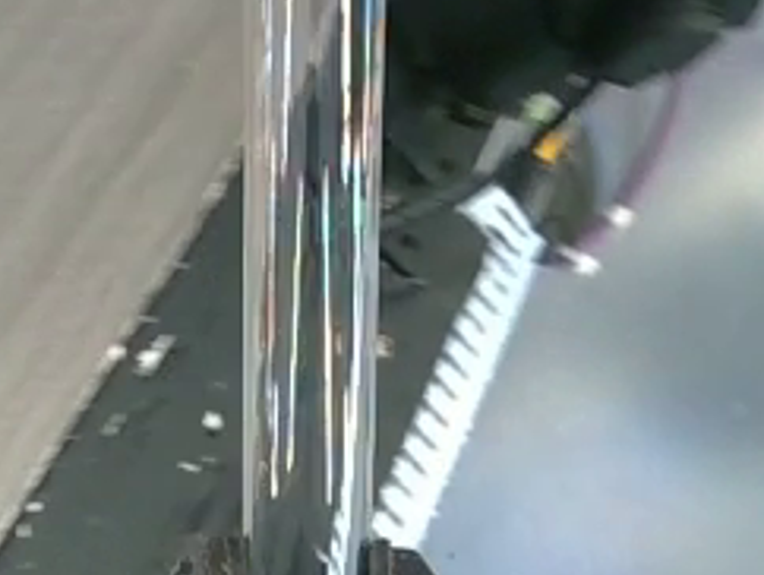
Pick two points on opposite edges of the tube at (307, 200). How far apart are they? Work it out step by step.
Actual size ≈ 1.4 cm
Opposite edges: (247, 200), (376, 202)
Size in the image = √((376 − 247)² + (202 − 200)²) = 129 px
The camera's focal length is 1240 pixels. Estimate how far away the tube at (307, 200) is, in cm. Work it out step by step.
Depth = focal length × actual size / size in the image = 1240 × 1.4 / 129 = 13.5 cm
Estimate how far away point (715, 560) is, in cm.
55.1
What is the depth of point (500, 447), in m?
0.471
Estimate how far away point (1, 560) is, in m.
0.333
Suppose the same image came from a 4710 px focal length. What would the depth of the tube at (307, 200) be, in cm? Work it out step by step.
Depth = focal length × actual size / size in the image = 4710 × 1.4 / 129 = 51.1 cm
